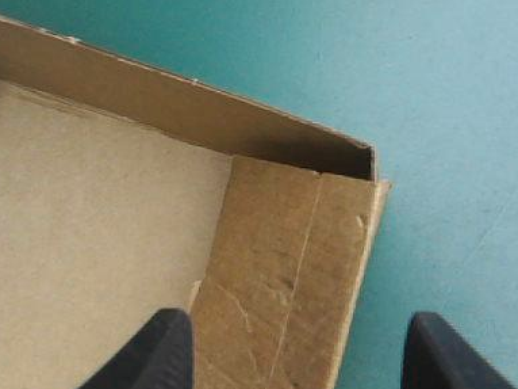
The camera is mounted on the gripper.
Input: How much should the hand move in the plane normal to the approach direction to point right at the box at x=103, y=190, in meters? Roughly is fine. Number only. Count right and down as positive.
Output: -0.10, 0.05
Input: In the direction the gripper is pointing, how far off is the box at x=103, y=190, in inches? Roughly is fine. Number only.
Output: 8
